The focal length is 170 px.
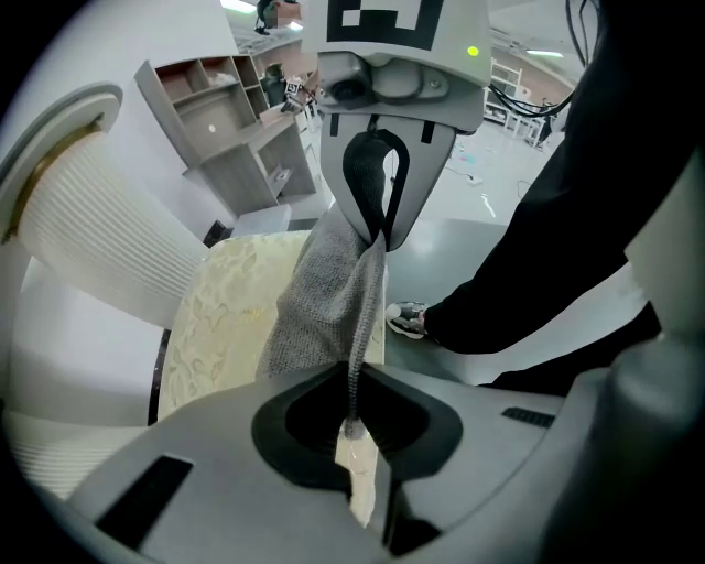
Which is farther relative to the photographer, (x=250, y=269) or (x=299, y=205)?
(x=299, y=205)

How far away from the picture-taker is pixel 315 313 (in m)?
0.127

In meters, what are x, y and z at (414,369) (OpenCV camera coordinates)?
(0.207, 0.289, 0.494)

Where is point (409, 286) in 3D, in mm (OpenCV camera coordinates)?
(218, 19, 613)

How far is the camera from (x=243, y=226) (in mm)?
826

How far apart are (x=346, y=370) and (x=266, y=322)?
0.080 meters

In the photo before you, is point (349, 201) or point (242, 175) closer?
point (349, 201)

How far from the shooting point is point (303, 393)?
63 millimetres

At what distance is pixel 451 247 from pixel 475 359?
472 mm

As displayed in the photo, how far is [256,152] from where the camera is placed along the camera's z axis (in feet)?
2.070

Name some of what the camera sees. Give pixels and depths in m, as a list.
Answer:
- cloth (326, 302): 0.130 m
- cushion (225, 318): 0.137 m
- shoe (408, 318): 0.496 m

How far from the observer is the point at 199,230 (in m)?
0.764

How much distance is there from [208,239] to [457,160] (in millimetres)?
2616

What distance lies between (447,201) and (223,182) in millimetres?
1646

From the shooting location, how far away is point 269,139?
2.289 ft

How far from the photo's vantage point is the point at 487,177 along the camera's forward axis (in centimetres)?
137.2

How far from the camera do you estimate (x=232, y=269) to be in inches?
6.44

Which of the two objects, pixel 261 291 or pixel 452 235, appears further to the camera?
pixel 452 235
